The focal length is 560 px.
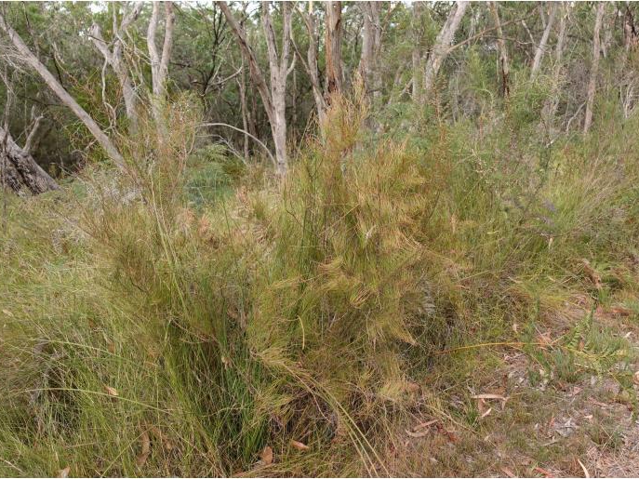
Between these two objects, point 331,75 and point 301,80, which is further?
point 301,80

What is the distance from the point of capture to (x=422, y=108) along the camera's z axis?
12.2ft

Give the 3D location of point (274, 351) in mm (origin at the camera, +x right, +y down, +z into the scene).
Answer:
(-167, 418, 2113)

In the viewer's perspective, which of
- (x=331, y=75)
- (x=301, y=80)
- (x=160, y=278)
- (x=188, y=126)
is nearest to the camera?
(x=160, y=278)

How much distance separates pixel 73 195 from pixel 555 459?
2.87m

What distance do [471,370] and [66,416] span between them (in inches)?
79.0

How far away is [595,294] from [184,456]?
290 cm

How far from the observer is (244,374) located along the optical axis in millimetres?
2278

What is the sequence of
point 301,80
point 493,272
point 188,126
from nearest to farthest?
point 188,126 → point 493,272 → point 301,80

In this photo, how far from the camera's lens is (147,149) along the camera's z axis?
246cm

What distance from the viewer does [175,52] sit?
1356 centimetres

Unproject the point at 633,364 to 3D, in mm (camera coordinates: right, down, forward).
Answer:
(1724, 683, 3103)

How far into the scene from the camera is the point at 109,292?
2.35 metres

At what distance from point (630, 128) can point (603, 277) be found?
2.05m

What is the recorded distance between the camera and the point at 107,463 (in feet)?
7.87

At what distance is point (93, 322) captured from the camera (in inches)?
112

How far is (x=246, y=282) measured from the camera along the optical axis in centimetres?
240

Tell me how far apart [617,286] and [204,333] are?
10.1ft

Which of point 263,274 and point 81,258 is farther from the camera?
point 81,258

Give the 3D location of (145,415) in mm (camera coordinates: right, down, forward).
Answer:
(-756, 765, 2452)

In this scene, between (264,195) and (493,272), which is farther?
(493,272)

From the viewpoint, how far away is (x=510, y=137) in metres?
3.91

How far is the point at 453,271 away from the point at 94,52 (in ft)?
36.8
